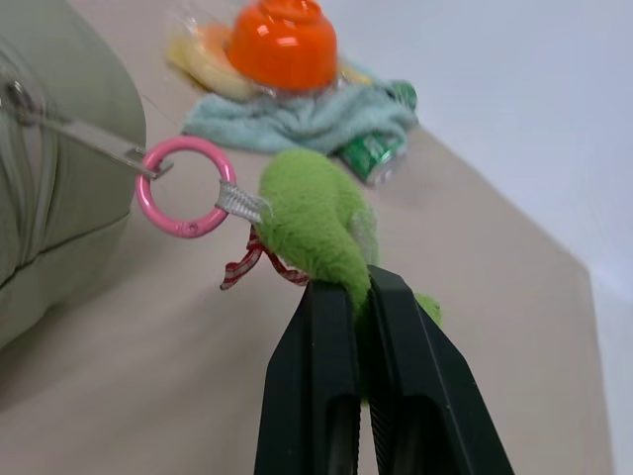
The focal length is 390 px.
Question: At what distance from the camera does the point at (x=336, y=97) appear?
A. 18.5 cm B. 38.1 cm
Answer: B. 38.1 cm

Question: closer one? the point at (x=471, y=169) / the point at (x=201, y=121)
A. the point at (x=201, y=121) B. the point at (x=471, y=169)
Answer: A. the point at (x=201, y=121)

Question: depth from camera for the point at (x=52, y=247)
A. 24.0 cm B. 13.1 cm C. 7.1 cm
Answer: B. 13.1 cm

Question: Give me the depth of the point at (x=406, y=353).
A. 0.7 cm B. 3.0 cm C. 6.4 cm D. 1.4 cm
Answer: C. 6.4 cm

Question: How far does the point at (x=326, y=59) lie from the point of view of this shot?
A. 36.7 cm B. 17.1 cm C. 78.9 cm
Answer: A. 36.7 cm

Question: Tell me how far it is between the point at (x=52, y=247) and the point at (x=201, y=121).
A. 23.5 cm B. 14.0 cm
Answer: A. 23.5 cm

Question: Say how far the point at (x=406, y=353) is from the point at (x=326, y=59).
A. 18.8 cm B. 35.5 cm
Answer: B. 35.5 cm

